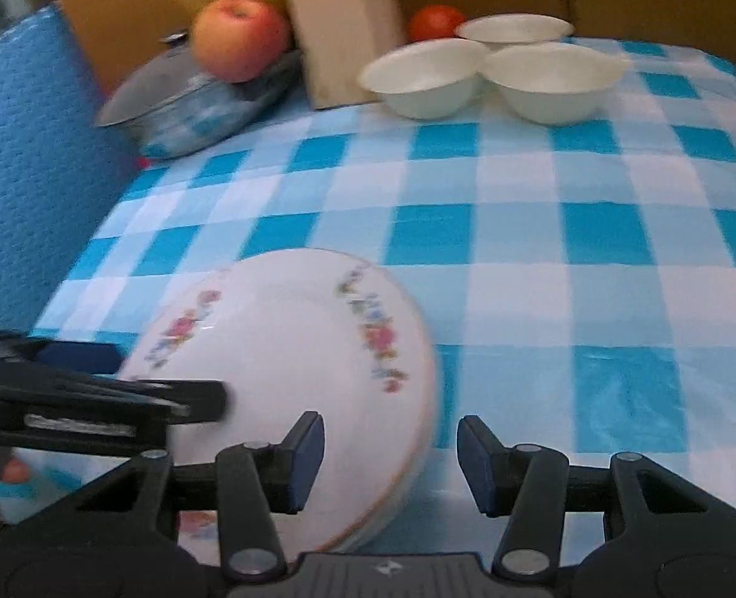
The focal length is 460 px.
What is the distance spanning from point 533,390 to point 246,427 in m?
0.14

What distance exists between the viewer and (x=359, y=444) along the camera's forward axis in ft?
0.55

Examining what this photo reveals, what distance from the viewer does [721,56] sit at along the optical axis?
1.307 feet

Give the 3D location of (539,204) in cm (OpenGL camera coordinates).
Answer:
(11.2, 6.3, -28.7)

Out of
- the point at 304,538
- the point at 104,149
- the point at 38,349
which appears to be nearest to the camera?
the point at 304,538

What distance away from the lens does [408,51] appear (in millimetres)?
408

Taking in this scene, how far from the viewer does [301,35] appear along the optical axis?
0.40 meters

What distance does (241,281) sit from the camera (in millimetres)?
262

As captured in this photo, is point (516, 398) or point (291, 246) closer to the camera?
point (516, 398)

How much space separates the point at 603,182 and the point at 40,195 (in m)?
0.85

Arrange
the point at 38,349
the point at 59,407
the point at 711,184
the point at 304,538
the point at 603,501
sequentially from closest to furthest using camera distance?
1. the point at 603,501
2. the point at 59,407
3. the point at 304,538
4. the point at 38,349
5. the point at 711,184

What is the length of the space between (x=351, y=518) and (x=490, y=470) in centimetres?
6.4

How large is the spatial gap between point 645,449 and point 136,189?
0.52 meters

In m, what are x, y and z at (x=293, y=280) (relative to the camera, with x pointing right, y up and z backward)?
(-0.041, 0.010, -0.251)

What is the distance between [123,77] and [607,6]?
757mm

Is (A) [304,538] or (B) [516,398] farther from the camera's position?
(B) [516,398]

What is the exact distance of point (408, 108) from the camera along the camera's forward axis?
37.0cm

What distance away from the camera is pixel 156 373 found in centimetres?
23.9

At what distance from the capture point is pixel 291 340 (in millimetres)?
233

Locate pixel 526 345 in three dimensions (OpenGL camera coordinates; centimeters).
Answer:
(8.0, -2.3, -22.4)

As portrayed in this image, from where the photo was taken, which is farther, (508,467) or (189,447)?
(189,447)

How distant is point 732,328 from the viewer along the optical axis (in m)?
0.19

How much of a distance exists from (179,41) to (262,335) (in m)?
0.42
